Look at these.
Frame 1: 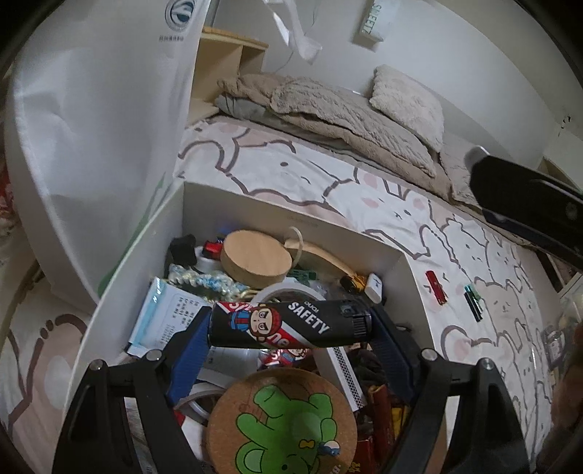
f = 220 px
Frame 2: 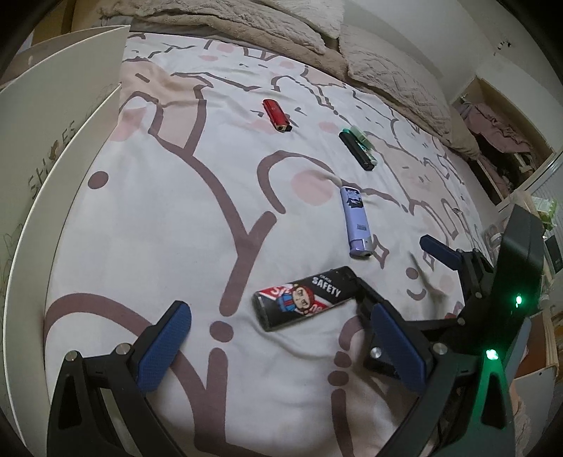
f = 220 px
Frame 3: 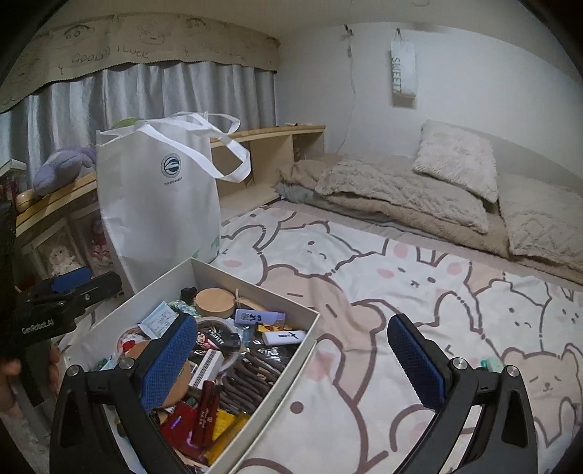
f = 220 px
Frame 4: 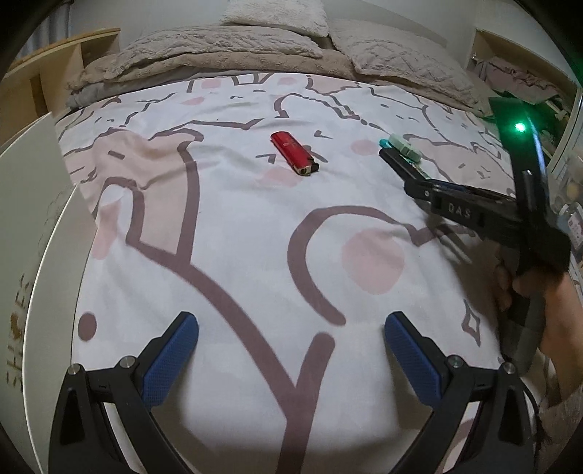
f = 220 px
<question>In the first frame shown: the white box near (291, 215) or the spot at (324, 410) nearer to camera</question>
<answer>the spot at (324, 410)</answer>
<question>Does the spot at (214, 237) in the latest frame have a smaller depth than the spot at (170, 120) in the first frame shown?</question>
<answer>yes</answer>
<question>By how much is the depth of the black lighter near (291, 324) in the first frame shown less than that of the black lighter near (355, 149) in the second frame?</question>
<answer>18.0 centimetres</answer>
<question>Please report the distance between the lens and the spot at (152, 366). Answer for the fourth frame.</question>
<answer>6.2 centimetres</answer>
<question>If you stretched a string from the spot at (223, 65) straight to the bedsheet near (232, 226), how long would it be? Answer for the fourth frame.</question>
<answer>59.3 centimetres</answer>
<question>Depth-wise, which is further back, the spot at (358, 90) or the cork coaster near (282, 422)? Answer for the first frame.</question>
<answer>the spot at (358, 90)</answer>
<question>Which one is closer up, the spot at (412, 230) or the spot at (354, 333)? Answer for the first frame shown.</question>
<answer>the spot at (354, 333)</answer>
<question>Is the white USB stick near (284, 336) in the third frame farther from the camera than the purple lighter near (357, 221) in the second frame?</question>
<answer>yes</answer>
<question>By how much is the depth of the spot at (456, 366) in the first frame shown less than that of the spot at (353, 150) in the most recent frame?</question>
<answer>16.6 centimetres</answer>
